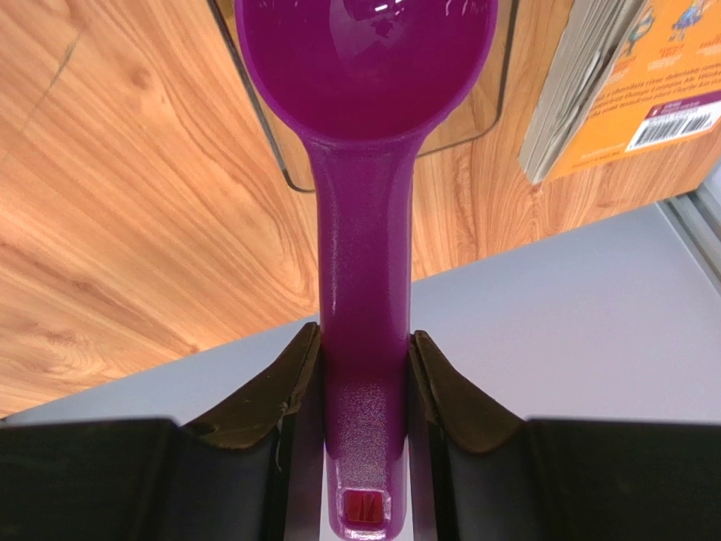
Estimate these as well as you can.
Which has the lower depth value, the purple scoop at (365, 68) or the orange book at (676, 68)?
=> the purple scoop
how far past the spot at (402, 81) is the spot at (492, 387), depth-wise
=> around 34.7 cm
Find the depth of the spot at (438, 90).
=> around 9.1 cm
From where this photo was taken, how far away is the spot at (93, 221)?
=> around 25.0 cm
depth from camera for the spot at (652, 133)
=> around 28.2 cm
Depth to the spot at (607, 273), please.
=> around 45.5 cm
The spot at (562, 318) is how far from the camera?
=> around 44.7 cm
